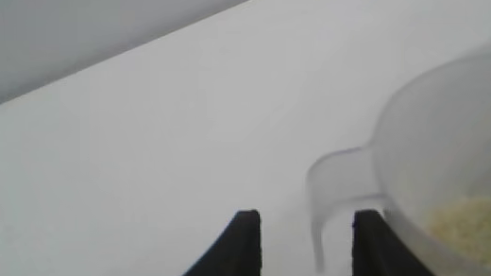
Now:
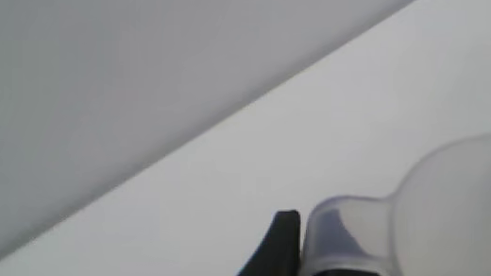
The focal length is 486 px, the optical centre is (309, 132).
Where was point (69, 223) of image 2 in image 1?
[64, 86]
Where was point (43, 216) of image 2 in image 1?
[40, 79]
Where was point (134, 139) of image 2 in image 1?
[129, 22]
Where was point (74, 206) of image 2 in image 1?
[68, 75]
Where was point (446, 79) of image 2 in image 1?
[419, 4]
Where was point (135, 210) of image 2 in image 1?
[126, 81]
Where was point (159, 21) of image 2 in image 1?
out of view
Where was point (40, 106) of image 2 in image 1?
out of view
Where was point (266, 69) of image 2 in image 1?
out of view
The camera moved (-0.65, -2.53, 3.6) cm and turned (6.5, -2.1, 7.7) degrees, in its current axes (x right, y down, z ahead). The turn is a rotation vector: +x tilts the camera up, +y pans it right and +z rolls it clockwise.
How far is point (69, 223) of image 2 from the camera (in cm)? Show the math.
Match in image 1: (64, 86)
Lens distortion: small
Without the rotation = (64, 86) rotated by (-6.5, 2.1, -7.7) degrees = (86, 173)
Parallax in y = 173 - 223 = -50 px
Pixels from centre = 173 - 132 = 41 px
Depth = (focal length * move down - pixels from centre * move ahead) / parallax = (486 * (-2.53) - 41 * 3.6) / (-50) = (-1229.58 - 147.6) / (-50) = -1377.18 / (-50) = 27.5 cm
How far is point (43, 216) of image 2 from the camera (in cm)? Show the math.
Match in image 1: (40, 79)
Lens distortion: small
Without the rotation = (40, 79) rotated by (-6.5, 2.1, -7.7) degrees = (62, 169)
Parallax in y = 169 - 216 = -47 px
Pixels from centre = 169 - 132 = 37 px
Depth = (focal length * move down - pixels from centre * move ahead) / parallax = (486 * (-2.53) - 37 * 3.6) / (-47) = (-1229.58 - 133.2) / (-47) = -1362.78 / (-47) = 29.0 cm
